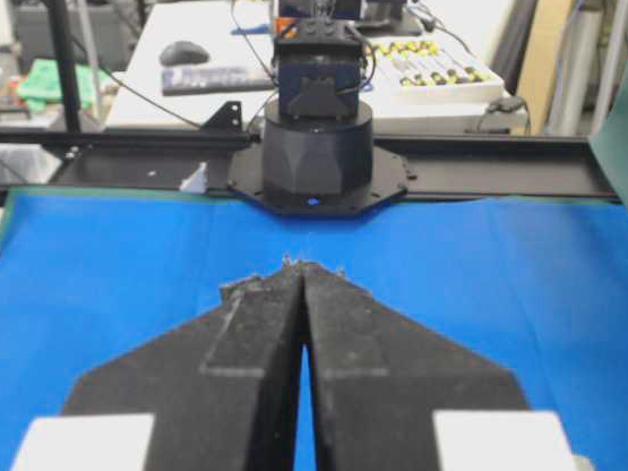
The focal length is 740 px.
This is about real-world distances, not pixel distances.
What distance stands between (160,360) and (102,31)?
2.796m

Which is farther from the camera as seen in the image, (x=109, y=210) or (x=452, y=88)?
(x=452, y=88)

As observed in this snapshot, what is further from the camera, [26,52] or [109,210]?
[26,52]

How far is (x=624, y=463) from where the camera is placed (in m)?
0.500

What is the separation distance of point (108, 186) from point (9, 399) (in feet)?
1.138

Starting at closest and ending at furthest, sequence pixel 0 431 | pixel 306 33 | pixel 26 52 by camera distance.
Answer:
1. pixel 0 431
2. pixel 306 33
3. pixel 26 52

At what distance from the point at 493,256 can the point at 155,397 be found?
0.682 metres

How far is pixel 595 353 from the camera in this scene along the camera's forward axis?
1.976 feet

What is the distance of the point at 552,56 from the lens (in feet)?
9.272

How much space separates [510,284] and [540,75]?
2416 mm

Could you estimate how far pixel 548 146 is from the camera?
0.955 meters

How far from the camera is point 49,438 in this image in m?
0.069

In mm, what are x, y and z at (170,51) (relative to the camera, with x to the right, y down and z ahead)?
(-249, -319, 1284)

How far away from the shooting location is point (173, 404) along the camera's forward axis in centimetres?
7.5

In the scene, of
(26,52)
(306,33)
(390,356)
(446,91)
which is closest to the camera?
(390,356)

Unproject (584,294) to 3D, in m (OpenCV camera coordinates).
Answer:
(0.249, 0.055, 0.676)

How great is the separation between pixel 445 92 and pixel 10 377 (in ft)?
2.685

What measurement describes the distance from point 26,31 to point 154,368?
300.5 centimetres

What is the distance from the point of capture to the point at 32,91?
250.7cm

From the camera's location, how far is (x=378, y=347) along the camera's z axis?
0.090 m

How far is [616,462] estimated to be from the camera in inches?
19.70

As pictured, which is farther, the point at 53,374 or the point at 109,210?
the point at 109,210

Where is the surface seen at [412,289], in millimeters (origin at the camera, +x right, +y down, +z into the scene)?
(90, 49, 675)
